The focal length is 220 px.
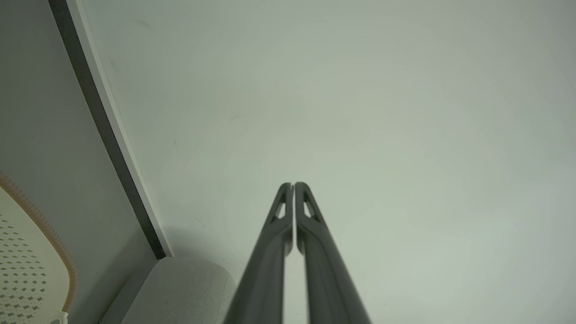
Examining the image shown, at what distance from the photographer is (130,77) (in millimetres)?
507

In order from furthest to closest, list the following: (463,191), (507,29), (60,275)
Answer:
(463,191) > (507,29) > (60,275)

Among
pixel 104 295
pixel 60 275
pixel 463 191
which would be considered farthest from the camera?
pixel 463 191

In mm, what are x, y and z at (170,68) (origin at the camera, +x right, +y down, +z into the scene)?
(-269, -238, 498)

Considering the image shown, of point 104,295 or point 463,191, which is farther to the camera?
point 463,191

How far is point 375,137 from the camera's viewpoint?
58.5 centimetres

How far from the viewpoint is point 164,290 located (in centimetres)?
58.0

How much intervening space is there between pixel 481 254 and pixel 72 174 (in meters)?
1.33

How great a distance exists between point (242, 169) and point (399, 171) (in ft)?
1.50

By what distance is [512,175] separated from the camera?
638mm

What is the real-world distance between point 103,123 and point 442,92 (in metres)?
0.86

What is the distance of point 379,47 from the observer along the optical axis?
47.8 cm

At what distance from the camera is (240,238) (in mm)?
779

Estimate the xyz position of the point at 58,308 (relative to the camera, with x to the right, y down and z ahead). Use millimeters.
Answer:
(-369, 220, 327)

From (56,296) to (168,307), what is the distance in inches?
10.23

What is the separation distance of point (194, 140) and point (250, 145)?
5.90 inches

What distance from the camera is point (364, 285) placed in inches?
36.01

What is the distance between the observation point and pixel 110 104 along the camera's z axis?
0.53 metres

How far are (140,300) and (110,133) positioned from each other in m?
0.45

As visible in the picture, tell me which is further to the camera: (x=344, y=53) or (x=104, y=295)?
(x=104, y=295)

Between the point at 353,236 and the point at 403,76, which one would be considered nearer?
the point at 403,76

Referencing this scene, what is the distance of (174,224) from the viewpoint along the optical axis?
2.449 feet

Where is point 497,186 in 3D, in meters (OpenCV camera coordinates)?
(0.652, 0.046, 0.659)
